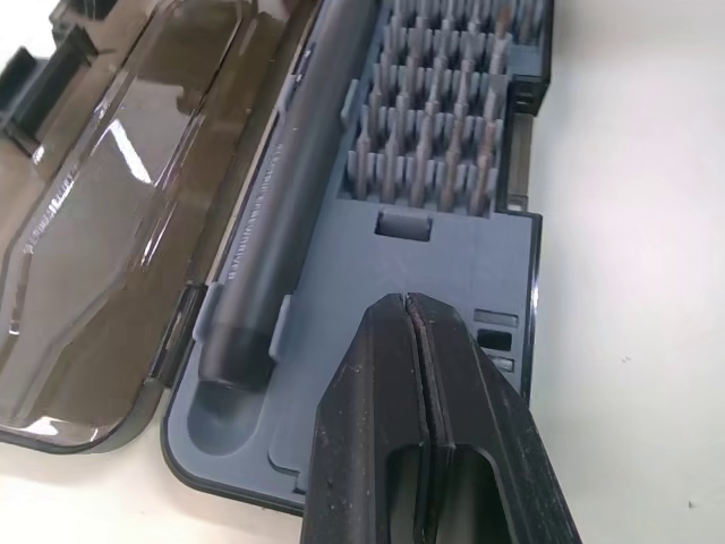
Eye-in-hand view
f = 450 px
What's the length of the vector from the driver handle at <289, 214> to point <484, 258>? 1.9 inches
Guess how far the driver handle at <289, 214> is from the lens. 4.3 inches
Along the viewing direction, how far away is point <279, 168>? 4.5 inches
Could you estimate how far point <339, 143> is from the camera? 4.9 inches
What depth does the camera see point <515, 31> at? 5.5 inches
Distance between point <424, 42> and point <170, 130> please 3.4 inches
